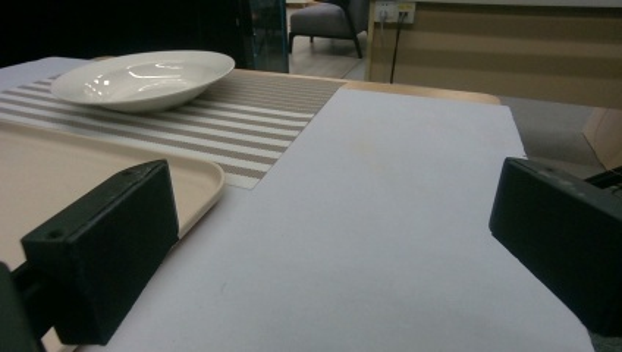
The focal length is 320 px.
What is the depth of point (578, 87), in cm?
130.3
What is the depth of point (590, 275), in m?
0.063
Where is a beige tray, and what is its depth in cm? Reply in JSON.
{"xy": [88, 166], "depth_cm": 27.8}
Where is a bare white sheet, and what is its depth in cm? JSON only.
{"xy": [396, 204], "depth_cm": 23.4}
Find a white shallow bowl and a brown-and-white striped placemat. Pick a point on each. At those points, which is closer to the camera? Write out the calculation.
White shallow bowl: at (143, 78), depth ≈ 45.6 cm
Brown-and-white striped placemat: at (242, 122), depth ≈ 35.6 cm
Depths: 35.6 < 45.6
Closer: brown-and-white striped placemat
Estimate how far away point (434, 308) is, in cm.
16.3
